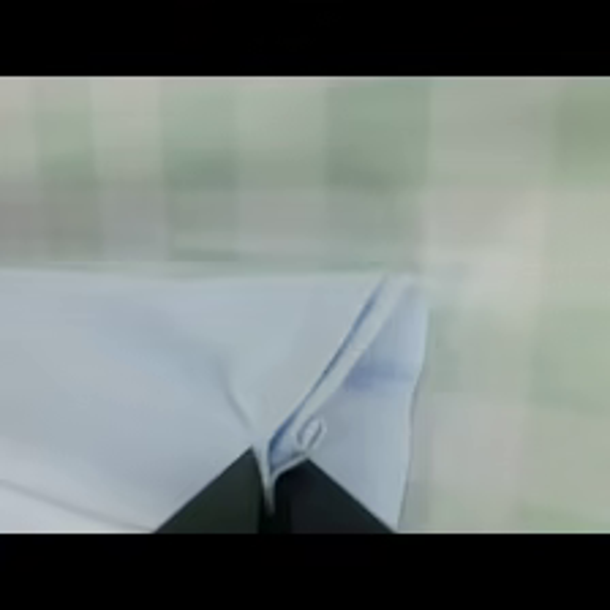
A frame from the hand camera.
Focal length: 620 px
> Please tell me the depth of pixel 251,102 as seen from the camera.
0.265 metres
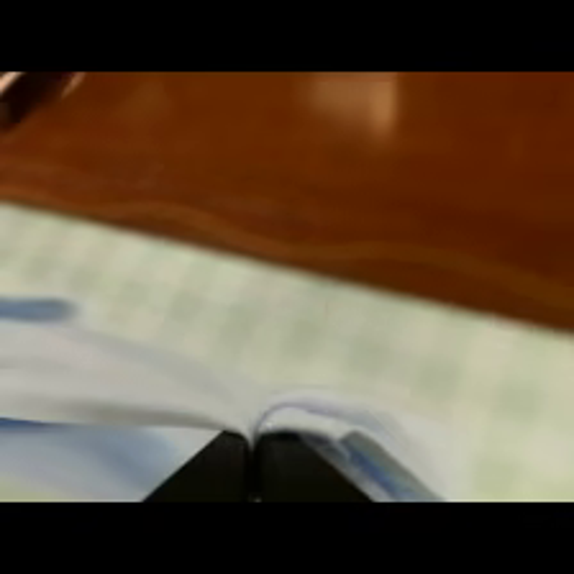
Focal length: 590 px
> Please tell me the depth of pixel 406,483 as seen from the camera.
0.562 metres
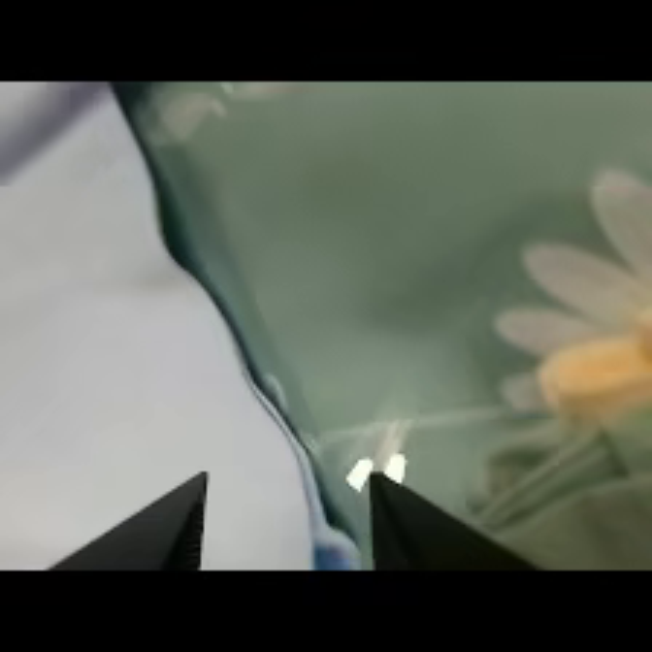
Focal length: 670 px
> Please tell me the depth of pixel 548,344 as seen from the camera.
0.169 metres
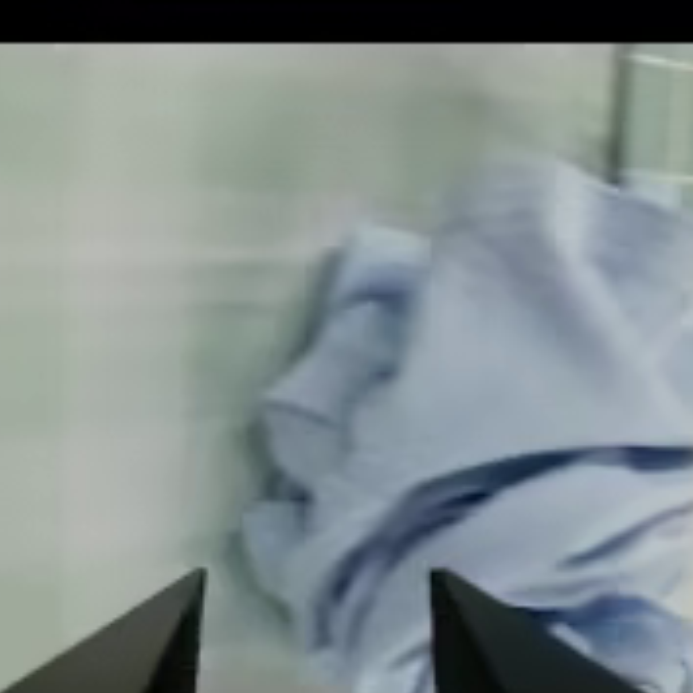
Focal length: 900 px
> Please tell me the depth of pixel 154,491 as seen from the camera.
0.316 metres
